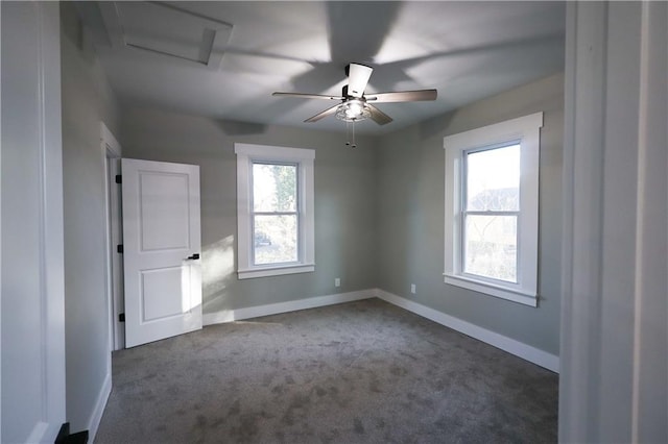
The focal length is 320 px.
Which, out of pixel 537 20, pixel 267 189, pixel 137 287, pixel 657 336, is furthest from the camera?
pixel 267 189

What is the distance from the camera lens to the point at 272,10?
183 cm

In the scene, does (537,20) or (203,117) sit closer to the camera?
(537,20)

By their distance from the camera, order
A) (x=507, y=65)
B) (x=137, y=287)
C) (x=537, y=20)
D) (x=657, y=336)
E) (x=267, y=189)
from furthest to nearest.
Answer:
(x=267, y=189) > (x=137, y=287) > (x=507, y=65) > (x=537, y=20) > (x=657, y=336)

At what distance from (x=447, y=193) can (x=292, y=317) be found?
2497mm

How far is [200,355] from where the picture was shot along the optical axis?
3.10 metres

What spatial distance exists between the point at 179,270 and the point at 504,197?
3.60 m

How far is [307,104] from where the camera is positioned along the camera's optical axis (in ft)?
11.2

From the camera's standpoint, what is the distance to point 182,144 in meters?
3.73

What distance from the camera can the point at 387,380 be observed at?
2654mm

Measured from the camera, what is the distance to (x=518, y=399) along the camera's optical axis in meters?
2.40

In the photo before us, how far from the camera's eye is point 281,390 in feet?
8.28

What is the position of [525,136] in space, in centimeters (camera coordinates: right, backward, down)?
(179, -297, -81)

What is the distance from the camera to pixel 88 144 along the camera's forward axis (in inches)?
80.4

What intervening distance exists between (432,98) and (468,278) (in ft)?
6.90

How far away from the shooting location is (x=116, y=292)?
10.7 feet

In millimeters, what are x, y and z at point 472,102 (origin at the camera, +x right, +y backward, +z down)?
(1481, -3406, -1280)

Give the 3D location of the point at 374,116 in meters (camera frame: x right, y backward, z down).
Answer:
(0.35, -2.77, -0.92)

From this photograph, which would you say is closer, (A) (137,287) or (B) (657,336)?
(B) (657,336)

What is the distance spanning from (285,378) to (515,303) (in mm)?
2294

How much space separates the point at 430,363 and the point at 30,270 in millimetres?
3018

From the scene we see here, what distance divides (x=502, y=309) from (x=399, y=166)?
2.28m

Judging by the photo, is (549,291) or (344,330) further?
(344,330)
